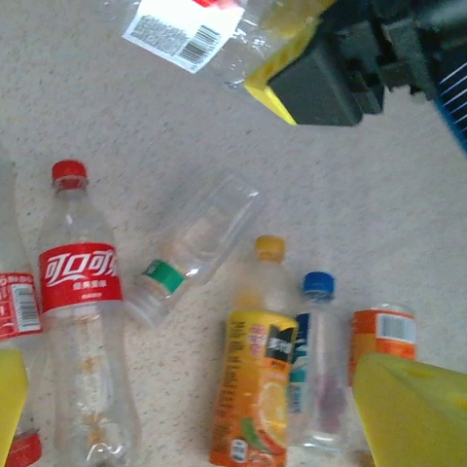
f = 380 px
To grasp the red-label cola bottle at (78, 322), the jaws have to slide left.
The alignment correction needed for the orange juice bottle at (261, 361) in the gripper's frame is 0.06 meters to the right and 0.16 meters down.
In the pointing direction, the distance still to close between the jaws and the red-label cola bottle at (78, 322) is 0.15 meters.
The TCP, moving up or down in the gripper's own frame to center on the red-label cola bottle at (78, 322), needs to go 0.11 meters down.
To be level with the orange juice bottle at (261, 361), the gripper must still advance 0.16 meters.
